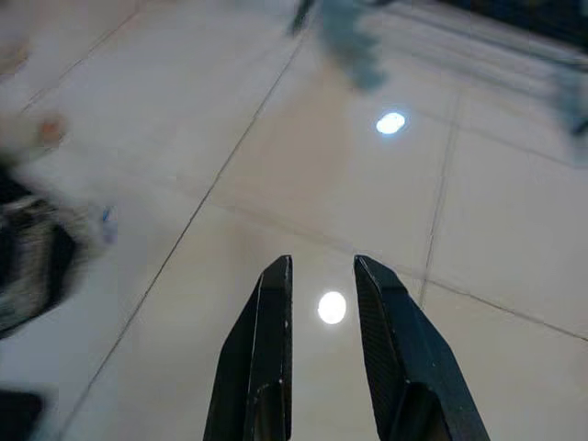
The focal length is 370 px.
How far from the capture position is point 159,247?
0.85m

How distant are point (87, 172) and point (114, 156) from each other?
0.08 meters

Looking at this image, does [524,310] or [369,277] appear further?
[524,310]

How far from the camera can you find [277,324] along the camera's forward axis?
0.255 ft

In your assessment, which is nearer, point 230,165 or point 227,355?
point 227,355

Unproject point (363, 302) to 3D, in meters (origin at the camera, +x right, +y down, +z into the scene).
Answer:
(0.019, 0.024, 0.099)

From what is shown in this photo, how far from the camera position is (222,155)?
3.303 feet

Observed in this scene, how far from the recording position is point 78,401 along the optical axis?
692 mm

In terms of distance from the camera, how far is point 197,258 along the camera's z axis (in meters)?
0.85

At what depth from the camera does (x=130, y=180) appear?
929 mm

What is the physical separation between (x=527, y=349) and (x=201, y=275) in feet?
2.50

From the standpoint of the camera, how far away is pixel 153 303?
79.6 cm

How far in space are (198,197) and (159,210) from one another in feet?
0.33

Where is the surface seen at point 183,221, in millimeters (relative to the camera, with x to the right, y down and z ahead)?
(-267, 17, 892)

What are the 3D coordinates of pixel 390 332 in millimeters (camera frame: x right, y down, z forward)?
(20, 24, 76)

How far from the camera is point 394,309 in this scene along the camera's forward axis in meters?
0.08

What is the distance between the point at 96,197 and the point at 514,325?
1.04 m

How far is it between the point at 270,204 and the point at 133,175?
35.6 centimetres

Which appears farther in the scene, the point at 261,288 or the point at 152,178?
the point at 152,178

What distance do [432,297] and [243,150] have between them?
0.62 metres

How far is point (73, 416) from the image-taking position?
2.231ft
